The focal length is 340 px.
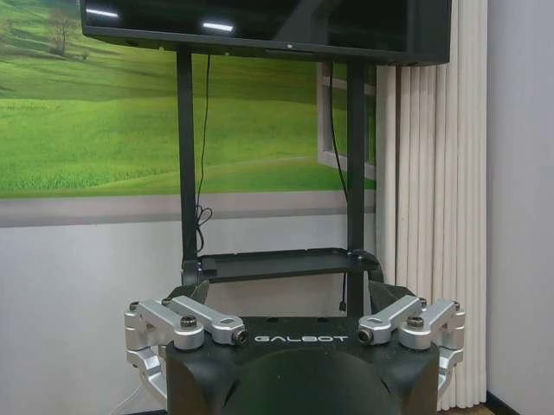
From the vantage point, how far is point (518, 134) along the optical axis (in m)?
1.04

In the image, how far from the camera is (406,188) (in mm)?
1064

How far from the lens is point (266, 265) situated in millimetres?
904

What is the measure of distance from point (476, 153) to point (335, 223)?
1.679 feet

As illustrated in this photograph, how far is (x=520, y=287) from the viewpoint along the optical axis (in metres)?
1.05

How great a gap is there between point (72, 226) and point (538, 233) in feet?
4.56

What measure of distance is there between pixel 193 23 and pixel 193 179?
1.266 feet

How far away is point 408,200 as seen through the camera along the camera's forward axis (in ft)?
3.50

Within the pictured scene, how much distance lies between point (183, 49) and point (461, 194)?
94.9 cm

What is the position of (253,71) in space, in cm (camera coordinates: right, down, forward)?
(-6.2, -44.4, 108.5)

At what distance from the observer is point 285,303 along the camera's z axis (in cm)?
116.7

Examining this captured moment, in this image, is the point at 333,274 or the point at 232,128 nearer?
the point at 232,128

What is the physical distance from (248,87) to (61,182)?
635 mm

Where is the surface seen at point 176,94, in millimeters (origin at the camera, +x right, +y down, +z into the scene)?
(-298, -356, 1045)

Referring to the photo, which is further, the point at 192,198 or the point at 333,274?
the point at 333,274

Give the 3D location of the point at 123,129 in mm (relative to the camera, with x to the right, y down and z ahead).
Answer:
(-452, -244, 1024)

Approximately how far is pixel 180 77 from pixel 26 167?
527 millimetres

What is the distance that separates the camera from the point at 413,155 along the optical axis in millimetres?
1059

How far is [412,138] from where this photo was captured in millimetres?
1056

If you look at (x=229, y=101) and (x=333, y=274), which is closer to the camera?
(x=229, y=101)

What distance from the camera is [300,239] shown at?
116.0cm
